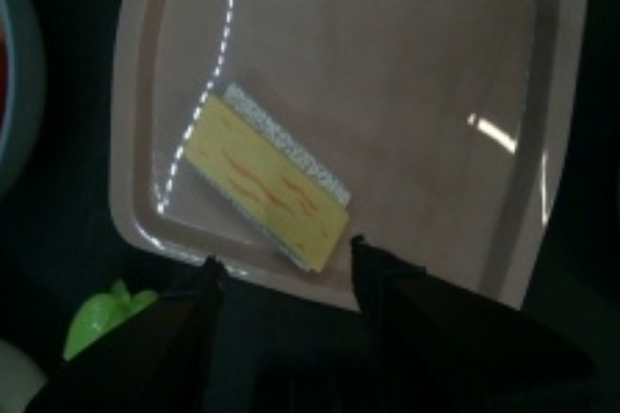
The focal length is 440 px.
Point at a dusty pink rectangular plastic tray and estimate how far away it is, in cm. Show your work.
Pixel: (449, 81)
Edge pixels: (116, 40), (562, 152)
Apparent span = √((562 − 116)² + (152 − 40)²) = 460 px
True span ≈ 24.1 cm
Depth = focal length × true span / apparent span = 440 × 24.1 / 460 = 23.1 cm
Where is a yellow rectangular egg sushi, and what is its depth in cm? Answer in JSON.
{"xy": [269, 176], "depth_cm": 21.6}
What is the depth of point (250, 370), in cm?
25.4
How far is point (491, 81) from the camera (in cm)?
23.2
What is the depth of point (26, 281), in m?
0.26
